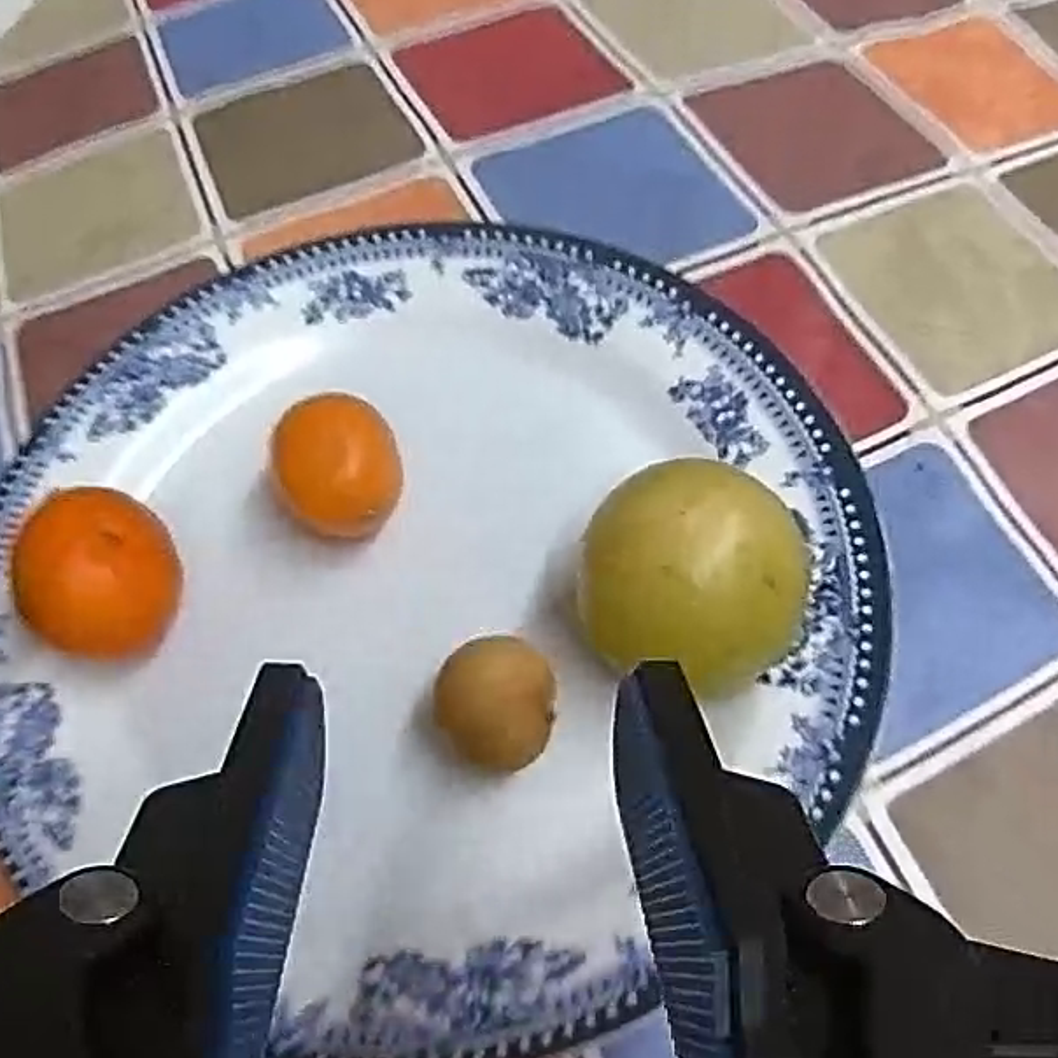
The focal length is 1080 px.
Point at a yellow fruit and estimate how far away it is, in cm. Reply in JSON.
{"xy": [496, 696], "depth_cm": 20.8}
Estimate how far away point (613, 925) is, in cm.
19.0
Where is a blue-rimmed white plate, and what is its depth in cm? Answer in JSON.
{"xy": [466, 925], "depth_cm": 19.6}
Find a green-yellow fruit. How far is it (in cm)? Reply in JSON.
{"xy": [691, 561], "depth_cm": 20.2}
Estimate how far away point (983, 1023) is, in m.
0.061
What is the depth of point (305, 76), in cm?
37.7
